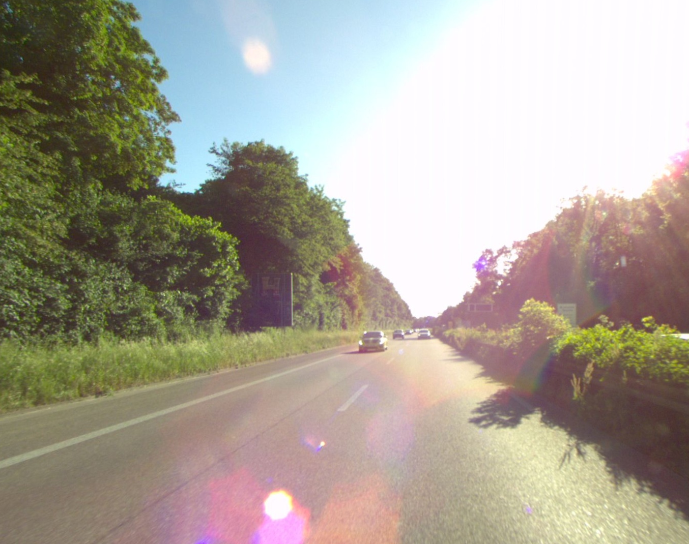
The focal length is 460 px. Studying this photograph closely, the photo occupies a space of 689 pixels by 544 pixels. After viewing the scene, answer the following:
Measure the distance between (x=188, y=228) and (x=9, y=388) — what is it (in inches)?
572

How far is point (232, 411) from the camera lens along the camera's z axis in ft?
33.3

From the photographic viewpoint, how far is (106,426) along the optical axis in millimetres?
9150

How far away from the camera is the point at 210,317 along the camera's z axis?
29113mm

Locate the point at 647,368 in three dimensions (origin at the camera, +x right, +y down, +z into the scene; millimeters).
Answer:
(4294, 1333, 5817)

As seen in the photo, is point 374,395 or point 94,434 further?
point 374,395

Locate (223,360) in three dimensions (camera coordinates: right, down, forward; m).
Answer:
(-4.91, 3.83, 20.43)

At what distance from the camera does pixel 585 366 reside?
7.63 m

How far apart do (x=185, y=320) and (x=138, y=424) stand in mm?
16967

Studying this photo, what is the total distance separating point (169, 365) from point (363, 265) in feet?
197

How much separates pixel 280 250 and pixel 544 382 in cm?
3476

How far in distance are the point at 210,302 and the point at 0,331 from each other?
14.4 metres

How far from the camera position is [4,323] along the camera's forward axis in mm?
14490

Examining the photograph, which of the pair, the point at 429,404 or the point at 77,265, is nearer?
the point at 429,404

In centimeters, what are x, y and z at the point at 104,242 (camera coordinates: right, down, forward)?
(-871, -92, 1941)

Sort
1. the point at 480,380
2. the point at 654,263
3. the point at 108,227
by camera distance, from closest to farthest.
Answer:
1. the point at 480,380
2. the point at 108,227
3. the point at 654,263

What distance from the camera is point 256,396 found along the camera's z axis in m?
12.2

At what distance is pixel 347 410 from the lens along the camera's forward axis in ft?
31.0

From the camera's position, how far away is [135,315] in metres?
20.1

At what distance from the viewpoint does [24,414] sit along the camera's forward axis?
34.7 feet

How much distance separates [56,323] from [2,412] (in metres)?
7.06

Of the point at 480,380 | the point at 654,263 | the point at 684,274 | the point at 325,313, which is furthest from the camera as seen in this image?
the point at 325,313

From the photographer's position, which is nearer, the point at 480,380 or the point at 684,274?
the point at 480,380
